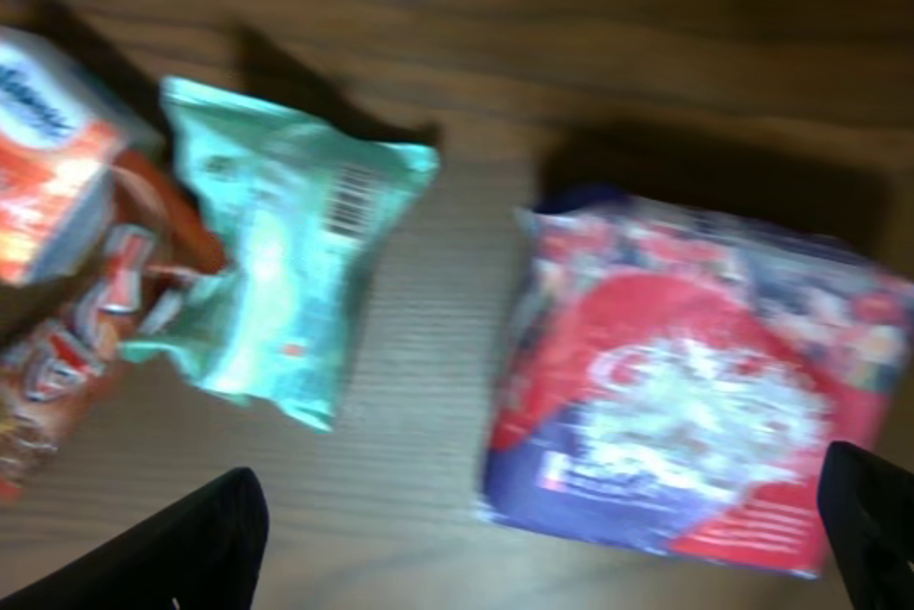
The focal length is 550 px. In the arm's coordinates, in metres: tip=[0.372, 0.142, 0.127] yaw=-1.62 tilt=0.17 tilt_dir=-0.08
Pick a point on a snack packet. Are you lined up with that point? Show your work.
Snack packet: at (63, 127)
Where the gripper would land: (526, 345)
Offset right in the picture ~ -0.154 m
Offset up in the picture ~ 0.068 m
Picture right, in the arm's axes = (cos(yaw), sin(yaw)) = (cos(-1.62), sin(-1.62)) = (-0.049, -0.999)
Picture up, in the arm's axes = (-sin(yaw), cos(yaw)) = (0.999, -0.049)
Move = offset right * picture right + offset up * picture up = -0.154 * (-0.049, -0.999) + 0.068 * (0.999, -0.049) = (0.075, 0.151) m
Target = tip + move = (0.372, 0.142) + (0.075, 0.151) = (0.447, 0.293) m
Distance to move = sqrt(0.075**2 + 0.151**2) = 0.169 m
Lined up (within 0.02 m)? 0.169 >= 0.02, so no
